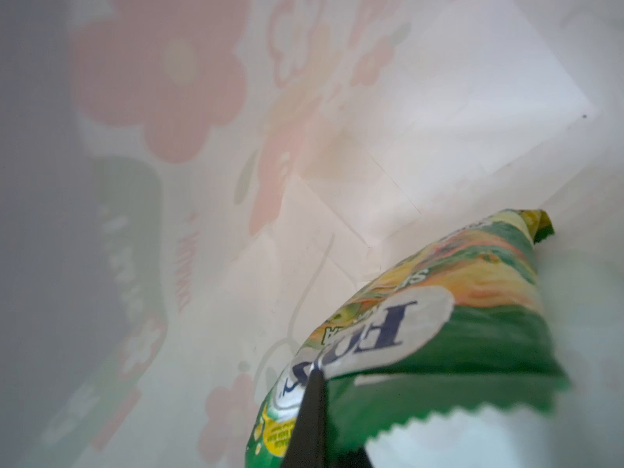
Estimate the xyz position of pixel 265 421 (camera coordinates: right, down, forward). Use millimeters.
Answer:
(-18, 67, 101)

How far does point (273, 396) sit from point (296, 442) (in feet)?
0.15

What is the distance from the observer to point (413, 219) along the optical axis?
0.26m

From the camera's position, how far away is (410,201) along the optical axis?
255 millimetres

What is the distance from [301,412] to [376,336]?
29mm

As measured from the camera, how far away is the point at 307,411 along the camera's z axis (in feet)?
0.24

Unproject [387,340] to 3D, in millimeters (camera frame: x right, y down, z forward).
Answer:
(22, 29, 76)

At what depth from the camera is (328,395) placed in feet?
0.25

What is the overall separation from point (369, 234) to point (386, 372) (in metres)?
0.23

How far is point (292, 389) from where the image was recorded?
9.9 centimetres

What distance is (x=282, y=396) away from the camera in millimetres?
101

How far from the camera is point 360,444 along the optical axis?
0.06 m

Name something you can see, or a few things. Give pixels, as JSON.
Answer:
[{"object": "green-yellow snack packet", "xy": [462, 316]}]

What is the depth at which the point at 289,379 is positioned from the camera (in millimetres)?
104
